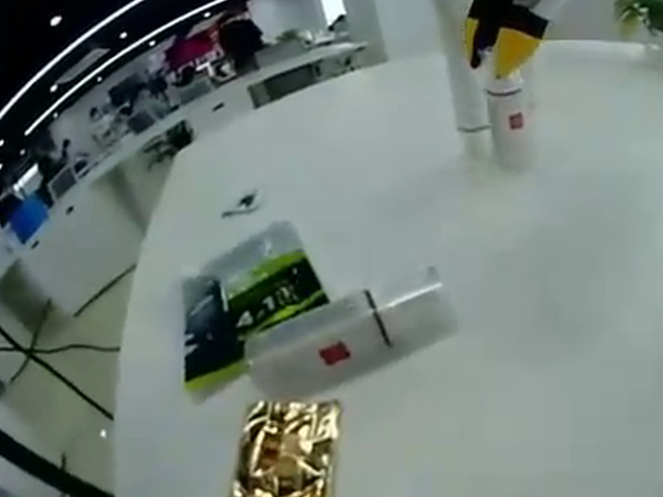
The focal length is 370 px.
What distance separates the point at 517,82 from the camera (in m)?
0.264

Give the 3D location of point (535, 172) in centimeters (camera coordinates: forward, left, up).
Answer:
(30.4, -18.3, 8.1)

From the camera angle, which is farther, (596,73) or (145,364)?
(596,73)

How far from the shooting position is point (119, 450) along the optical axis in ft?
0.717

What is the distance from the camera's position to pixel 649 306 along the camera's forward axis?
0.513 ft

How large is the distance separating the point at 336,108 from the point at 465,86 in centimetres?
42.1

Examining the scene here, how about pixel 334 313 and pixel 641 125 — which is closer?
pixel 334 313

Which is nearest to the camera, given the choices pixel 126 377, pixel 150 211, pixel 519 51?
pixel 519 51

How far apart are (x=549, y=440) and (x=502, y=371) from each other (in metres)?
0.045

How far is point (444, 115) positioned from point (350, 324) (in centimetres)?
40.5

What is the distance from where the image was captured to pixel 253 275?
30.6 centimetres

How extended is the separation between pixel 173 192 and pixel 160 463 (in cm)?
55.1

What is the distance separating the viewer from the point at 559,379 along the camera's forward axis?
148mm

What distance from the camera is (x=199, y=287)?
12.84 inches

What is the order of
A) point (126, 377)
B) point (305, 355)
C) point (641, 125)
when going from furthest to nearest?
point (641, 125)
point (126, 377)
point (305, 355)

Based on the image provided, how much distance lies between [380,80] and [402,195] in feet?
1.989

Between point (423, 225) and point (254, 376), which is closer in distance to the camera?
point (254, 376)

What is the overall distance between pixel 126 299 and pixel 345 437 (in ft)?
8.514

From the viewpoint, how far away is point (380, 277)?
0.253m

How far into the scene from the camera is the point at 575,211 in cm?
24.4

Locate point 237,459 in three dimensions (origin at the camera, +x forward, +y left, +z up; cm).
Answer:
(17.9, 5.9, -11.3)

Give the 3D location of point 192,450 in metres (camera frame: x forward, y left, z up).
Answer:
(0.195, 0.095, -0.117)

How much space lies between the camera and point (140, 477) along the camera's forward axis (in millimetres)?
194
